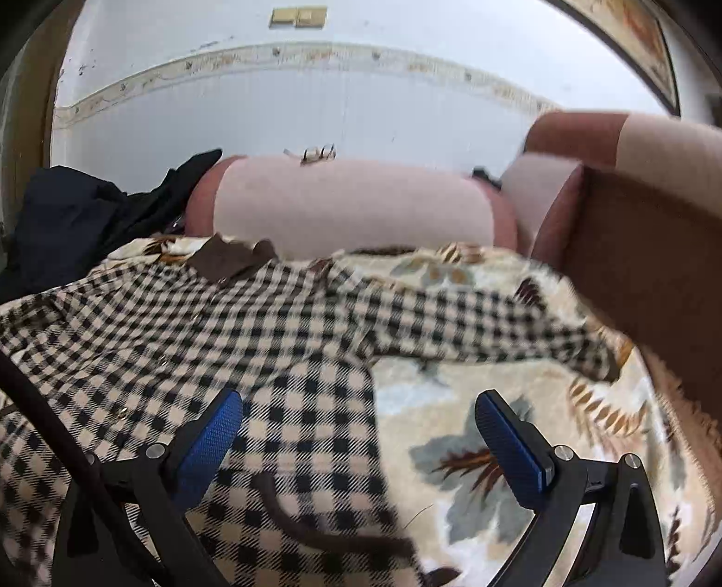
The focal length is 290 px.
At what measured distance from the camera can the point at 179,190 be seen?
1.780 ft

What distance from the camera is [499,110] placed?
75.2cm

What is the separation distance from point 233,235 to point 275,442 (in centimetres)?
49.2

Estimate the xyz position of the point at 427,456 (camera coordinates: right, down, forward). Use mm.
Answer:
(53, 128, 195)

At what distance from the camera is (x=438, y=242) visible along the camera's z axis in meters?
0.61

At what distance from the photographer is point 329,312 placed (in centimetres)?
32.2

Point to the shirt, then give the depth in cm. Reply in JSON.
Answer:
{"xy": [178, 323], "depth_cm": 30.5}

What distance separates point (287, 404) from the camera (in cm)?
20.9

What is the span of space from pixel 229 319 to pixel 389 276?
11.60 inches

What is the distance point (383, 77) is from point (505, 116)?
0.44 m

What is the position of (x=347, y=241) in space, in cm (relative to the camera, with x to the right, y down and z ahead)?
(-2.8, -10.9, 59.6)

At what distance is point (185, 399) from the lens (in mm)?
204

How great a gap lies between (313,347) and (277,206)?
0.39m

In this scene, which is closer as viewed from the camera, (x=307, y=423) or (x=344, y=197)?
(x=307, y=423)

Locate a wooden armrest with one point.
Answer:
(650,276)

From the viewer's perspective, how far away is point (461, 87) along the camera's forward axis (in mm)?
714

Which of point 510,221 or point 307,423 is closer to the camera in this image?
point 307,423

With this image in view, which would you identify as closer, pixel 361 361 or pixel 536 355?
pixel 361 361

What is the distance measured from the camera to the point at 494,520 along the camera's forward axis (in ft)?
0.45
